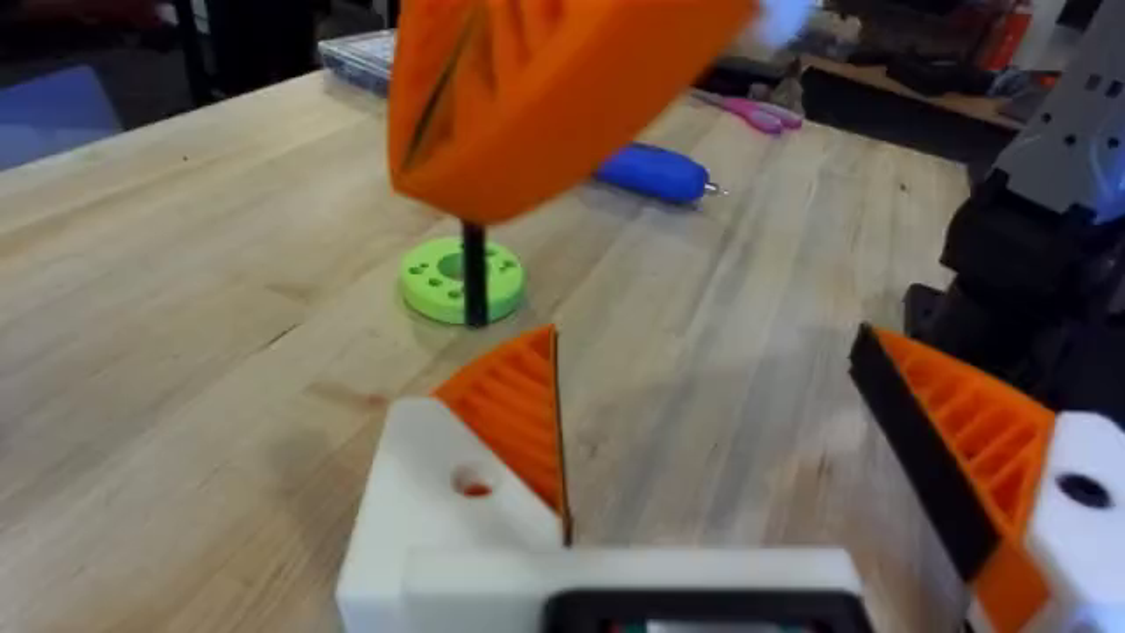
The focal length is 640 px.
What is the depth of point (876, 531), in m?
0.352
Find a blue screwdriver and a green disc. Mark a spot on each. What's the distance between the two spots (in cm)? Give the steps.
Blue screwdriver: at (651, 169), depth ≈ 61.2 cm
Green disc: at (431, 282), depth ≈ 44.8 cm
Gap in the image plane ≈ 21.3 cm
Depth gap = 61.2 - 44.8 = 16.4 cm
Distance = √(gap in the image plane² + depth gap²) = √(21.3² + 16.4²) = 26.9 cm
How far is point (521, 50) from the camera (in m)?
0.088
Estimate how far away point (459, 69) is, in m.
0.100
